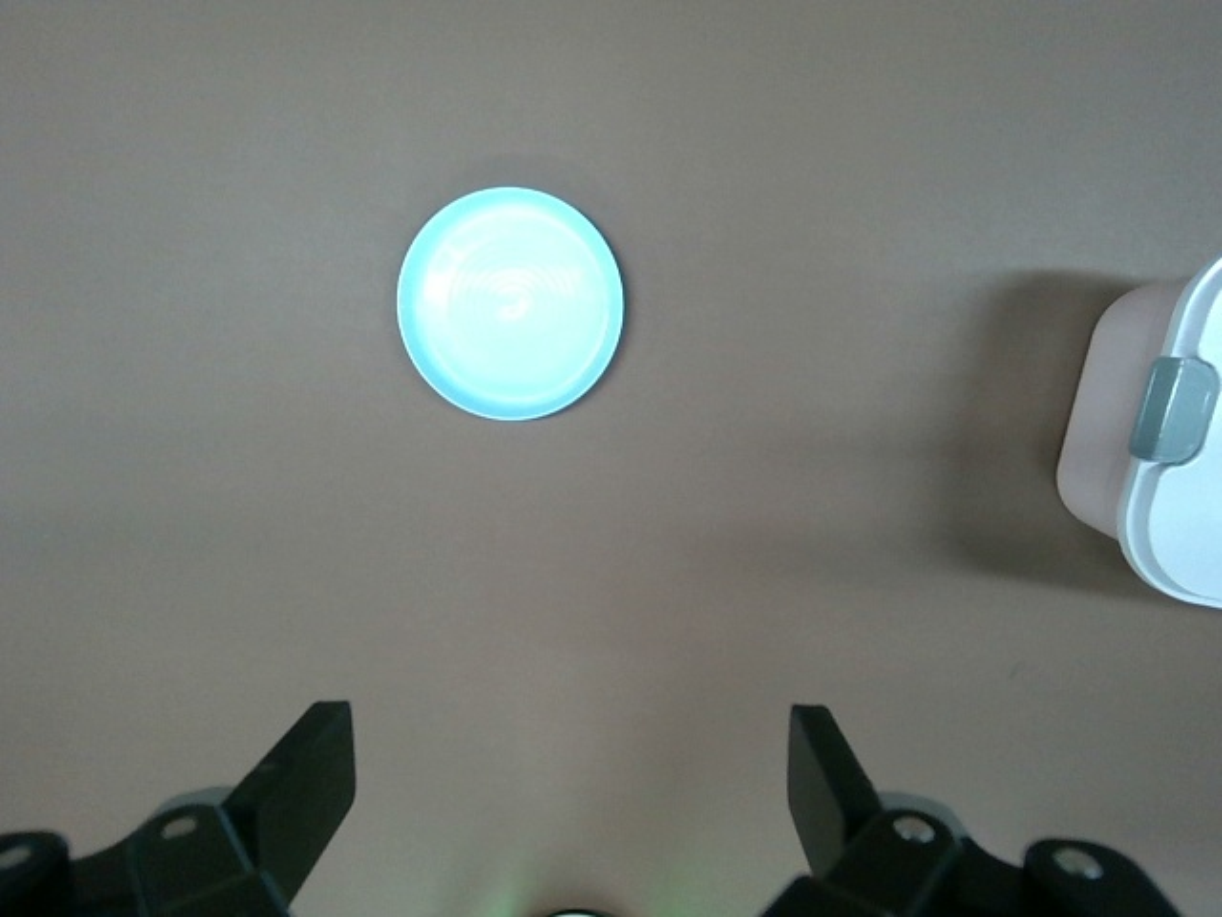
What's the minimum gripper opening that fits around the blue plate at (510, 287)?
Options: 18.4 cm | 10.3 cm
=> 18.4 cm
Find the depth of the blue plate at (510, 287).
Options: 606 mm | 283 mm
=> 606 mm
